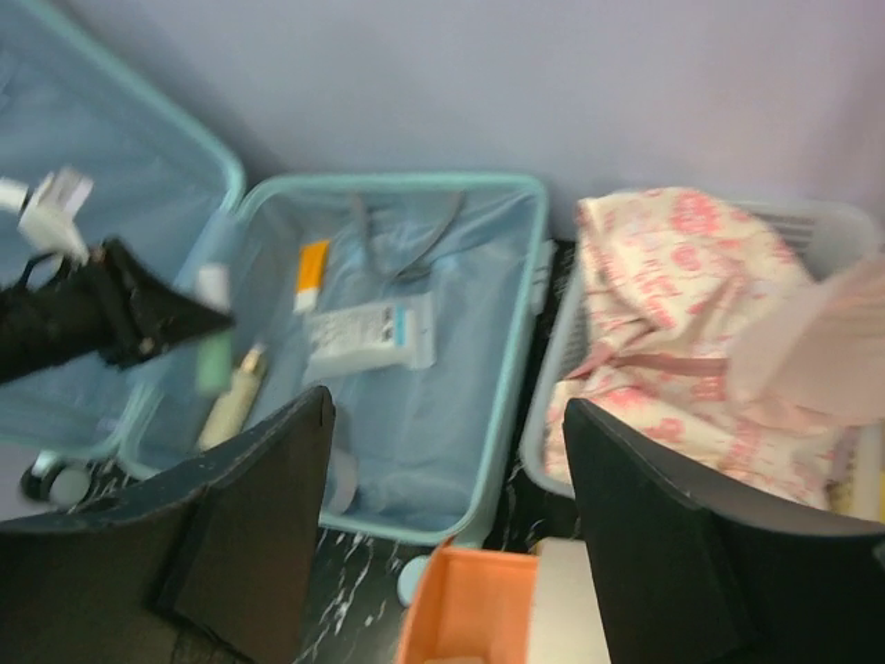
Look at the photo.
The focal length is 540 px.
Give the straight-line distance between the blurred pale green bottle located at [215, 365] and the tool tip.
About 15.8 in.
